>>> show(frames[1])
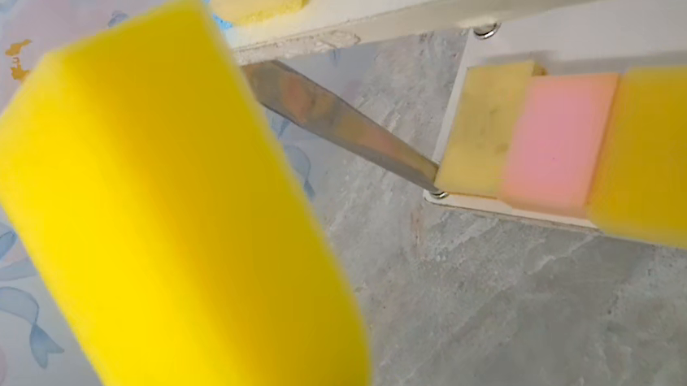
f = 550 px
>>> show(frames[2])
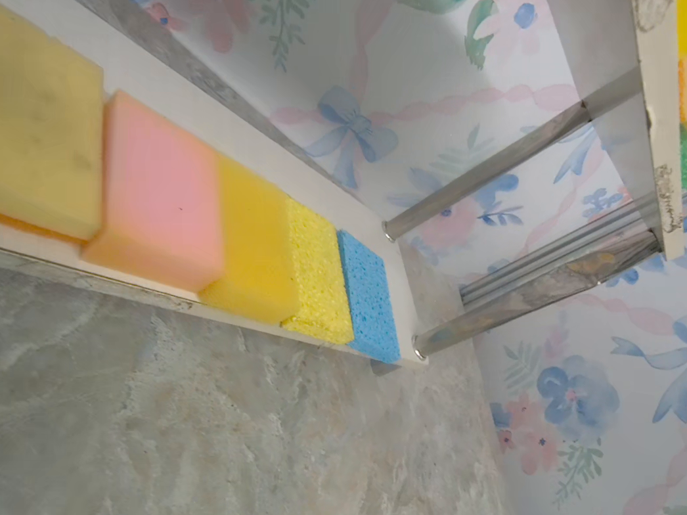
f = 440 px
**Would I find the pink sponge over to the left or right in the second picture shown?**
left

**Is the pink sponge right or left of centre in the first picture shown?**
right

